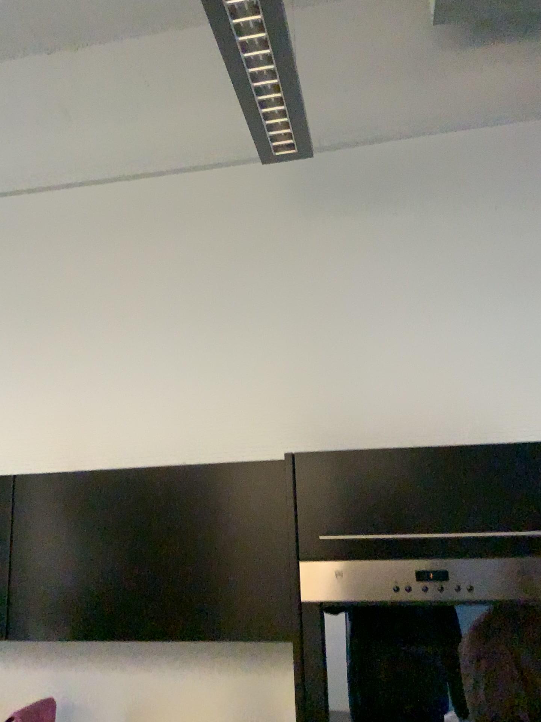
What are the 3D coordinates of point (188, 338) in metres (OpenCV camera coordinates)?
(-0.28, -0.05, 2.09)

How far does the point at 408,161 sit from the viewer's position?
208 cm

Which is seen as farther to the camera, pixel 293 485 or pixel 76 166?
pixel 76 166

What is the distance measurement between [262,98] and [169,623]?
1.34 meters

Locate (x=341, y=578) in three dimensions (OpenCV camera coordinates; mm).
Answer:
(151, 475, 1272)

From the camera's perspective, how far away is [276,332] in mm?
2037

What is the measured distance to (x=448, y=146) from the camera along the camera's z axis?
206 cm

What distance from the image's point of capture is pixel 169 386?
2.06m

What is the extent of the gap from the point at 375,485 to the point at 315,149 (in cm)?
132

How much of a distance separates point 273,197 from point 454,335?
31.2 inches

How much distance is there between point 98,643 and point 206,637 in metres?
0.53

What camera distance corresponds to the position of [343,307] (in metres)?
2.01

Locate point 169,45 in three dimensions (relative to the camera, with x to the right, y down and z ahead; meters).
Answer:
(-0.39, -1.21, 2.36)

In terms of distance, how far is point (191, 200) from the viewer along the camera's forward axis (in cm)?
220

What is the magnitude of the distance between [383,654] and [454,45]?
6.45 feet

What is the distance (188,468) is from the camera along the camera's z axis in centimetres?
167

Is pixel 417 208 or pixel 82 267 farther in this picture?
pixel 82 267

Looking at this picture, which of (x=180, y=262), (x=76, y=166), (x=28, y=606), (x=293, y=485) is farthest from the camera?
(x=76, y=166)

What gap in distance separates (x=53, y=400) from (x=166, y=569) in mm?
842

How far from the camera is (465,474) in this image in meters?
1.26

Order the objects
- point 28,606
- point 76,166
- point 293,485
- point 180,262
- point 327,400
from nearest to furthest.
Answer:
point 293,485 → point 28,606 → point 327,400 → point 180,262 → point 76,166

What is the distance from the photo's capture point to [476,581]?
4.00ft
